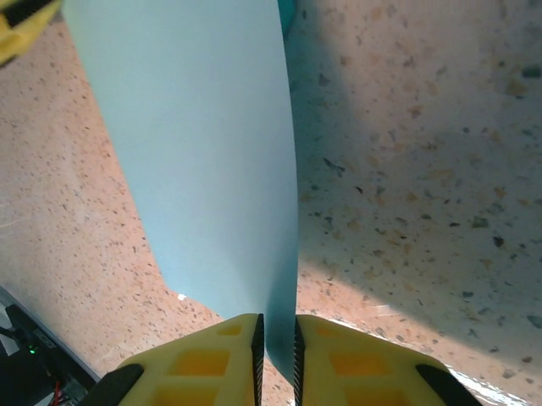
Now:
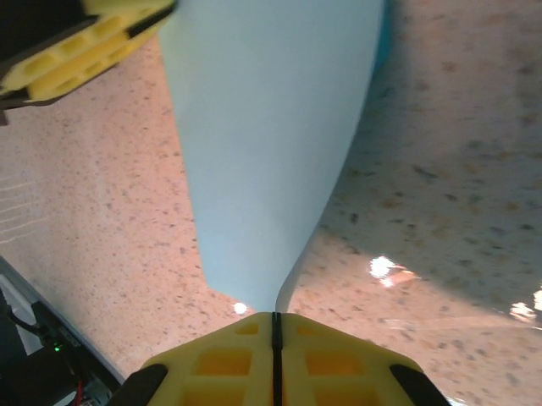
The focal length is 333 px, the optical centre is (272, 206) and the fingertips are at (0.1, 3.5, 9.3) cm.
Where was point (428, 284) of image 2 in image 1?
[349, 275]
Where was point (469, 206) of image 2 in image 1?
[376, 198]
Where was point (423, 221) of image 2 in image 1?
[338, 213]
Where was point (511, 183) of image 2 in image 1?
[408, 174]
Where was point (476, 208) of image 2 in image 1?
[381, 199]
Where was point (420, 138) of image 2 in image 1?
[327, 132]
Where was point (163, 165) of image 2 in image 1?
[108, 164]
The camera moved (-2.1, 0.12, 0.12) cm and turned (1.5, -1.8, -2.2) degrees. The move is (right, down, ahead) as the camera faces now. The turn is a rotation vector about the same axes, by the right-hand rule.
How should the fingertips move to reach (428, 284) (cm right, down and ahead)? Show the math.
Match in image 1: (349, 275)
Lens distortion: small
Corrected for the turn = (349, 275) rotated by (-1.5, 1.8, 2.2) degrees = (358, 288)
Disparity in x = 358 - 428 = -70 px
Pixels from centre = 358 - 272 = 86 px
Depth = (focal length * move right - pixels from centre * move ahead) / disparity = (333 * (-2.1) - 86 * 0.12) / (-70) = (-699.3 - 10.32) / (-70) = -709.62 / (-70) = 10.1 cm
Right of the camera = (x - centre x) * depth / focal length = (428 - 272) * 10.1 / 333 = 4.7 cm
Down from the camera = (y - centre y) * depth / focal length = (284 - 206) * 10.1 / 333 = 2.4 cm
Offset = (right, down, depth) - fingertips = (4.7, 2.4, 10.1) - (0.1, 3.5, 9.3) = (4.6, -1.1, 0.8) cm
If I closed now, would that point be between the fingertips? maybe
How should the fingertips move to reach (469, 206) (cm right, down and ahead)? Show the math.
Match in image 1: (376, 198)
Lens distortion: small
Corrected for the turn = (376, 198) rotated by (-1.5, 1.8, 2.2) degrees = (388, 211)
Disparity in x = 388 - 469 = -81 px
Pixels from centre = 388 - 272 = 116 px
Depth = (focal length * move right - pixels from centre * move ahead) / disparity = (333 * (-2.1) - 116 * 0.12) / (-81) = (-699.3 - 13.92) / (-81) = -713.22 / (-81) = 8.8 cm
Right of the camera = (x - centre x) * depth / focal length = (469 - 272) * 8.8 / 333 = 5.2 cm
Down from the camera = (y - centre y) * depth / focal length = (206 - 206) * 8.8 / 333 = 0.0 cm
Offset = (right, down, depth) - fingertips = (5.2, 0.0, 8.8) - (0.1, 3.5, 9.3) = (5.1, -3.5, -0.5) cm
If I closed now, would that point be between the fingertips? no
